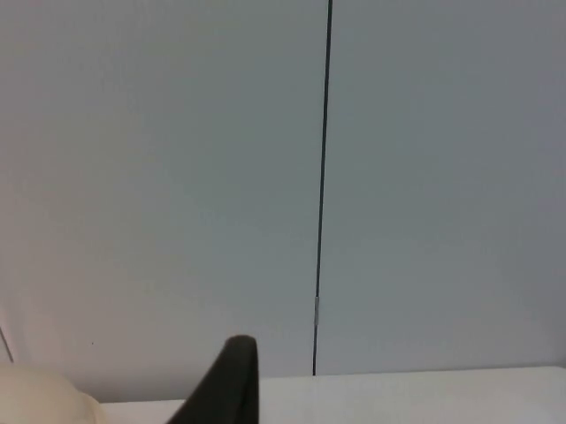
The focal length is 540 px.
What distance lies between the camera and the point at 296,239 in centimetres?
64.3

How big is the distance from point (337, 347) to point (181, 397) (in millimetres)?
235

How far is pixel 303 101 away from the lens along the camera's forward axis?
1.805ft

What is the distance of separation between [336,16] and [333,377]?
493 millimetres

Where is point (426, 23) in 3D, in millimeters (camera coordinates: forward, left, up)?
(518, -138, 195)

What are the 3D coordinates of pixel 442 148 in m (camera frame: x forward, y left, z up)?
(0.591, -0.175, 0.086)

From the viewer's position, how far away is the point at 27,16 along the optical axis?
49.2 cm

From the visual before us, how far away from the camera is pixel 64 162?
56.9 centimetres

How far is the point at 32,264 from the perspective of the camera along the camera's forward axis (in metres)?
0.635

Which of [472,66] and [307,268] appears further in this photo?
[307,268]

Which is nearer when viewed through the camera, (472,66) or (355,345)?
(472,66)

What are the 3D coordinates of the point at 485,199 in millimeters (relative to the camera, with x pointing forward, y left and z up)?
(632, -236, 33)

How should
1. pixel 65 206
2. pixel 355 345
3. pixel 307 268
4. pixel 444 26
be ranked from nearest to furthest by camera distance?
1. pixel 444 26
2. pixel 65 206
3. pixel 307 268
4. pixel 355 345

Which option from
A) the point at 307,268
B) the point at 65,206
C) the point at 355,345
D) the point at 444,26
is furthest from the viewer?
the point at 355,345

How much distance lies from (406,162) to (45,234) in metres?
0.413

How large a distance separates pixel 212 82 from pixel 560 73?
1.160ft

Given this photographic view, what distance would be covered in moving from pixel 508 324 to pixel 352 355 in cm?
21.8

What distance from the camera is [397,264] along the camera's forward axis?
67.6 cm

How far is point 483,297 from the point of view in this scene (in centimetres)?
71.6

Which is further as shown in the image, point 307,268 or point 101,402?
point 101,402

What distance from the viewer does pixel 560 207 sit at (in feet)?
2.119

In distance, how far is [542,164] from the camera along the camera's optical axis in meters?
0.612

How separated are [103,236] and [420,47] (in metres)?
0.398
